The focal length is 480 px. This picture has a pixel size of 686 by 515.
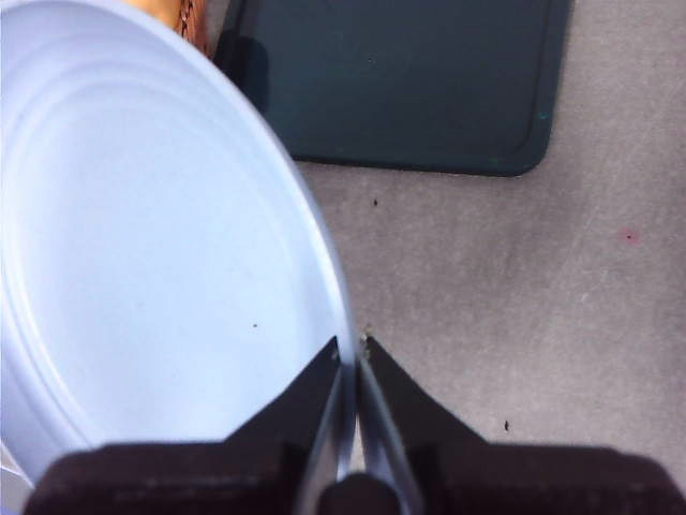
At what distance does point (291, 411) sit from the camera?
0.089 m

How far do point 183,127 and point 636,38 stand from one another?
0.304 m

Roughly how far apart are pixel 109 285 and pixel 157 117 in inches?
2.76

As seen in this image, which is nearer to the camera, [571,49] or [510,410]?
[510,410]

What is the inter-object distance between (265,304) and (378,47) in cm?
27.2

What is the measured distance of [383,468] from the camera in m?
0.093

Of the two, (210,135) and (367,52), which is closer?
(210,135)

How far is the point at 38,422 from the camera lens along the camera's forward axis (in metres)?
0.197

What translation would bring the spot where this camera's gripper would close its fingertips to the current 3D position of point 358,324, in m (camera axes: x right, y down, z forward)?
(0.005, 0.021, 0.195)

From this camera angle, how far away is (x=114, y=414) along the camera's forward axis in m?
0.194

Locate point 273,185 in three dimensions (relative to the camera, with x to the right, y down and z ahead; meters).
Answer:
(-0.022, -0.020, 0.138)

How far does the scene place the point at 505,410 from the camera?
0.952 ft

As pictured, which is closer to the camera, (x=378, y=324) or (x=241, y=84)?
(x=378, y=324)

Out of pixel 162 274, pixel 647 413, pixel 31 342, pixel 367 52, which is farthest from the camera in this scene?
pixel 367 52

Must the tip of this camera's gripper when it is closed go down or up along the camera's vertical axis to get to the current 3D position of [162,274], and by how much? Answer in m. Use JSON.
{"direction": "up", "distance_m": 0.020}

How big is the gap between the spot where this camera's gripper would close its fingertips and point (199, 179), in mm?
70

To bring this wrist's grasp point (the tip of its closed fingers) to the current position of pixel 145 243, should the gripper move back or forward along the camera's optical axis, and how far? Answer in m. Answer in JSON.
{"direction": "forward", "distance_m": 0.035}

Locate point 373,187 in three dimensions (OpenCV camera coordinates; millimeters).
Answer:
(16, -49, 345)

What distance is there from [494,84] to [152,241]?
25.7 centimetres

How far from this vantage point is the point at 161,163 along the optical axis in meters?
0.154

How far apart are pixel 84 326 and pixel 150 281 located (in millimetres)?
43

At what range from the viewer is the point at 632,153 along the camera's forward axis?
0.298m

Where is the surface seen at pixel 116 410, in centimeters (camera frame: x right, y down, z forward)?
(-9.4, 6.2, 19.4)

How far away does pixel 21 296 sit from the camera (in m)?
0.196

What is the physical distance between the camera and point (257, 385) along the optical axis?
16.4 centimetres

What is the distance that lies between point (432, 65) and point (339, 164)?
0.314ft

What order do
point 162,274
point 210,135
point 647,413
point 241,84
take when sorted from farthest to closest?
point 241,84 > point 647,413 > point 162,274 > point 210,135
